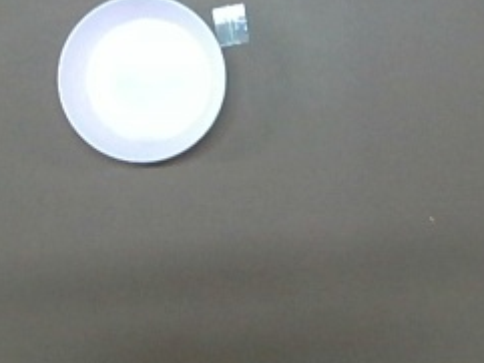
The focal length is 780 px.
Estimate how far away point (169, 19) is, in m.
0.588
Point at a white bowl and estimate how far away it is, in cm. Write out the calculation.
Pixel: (143, 67)
Endpoints: (59, 78), (223, 78)
Apparent span = 223 - 59 = 164 px
Physical span: about 12.3 cm
Depth = focal length * physical span / apparent span = 780 * 12.3 / 164 = 58.5 cm
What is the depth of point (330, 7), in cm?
59.2
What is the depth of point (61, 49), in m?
0.597
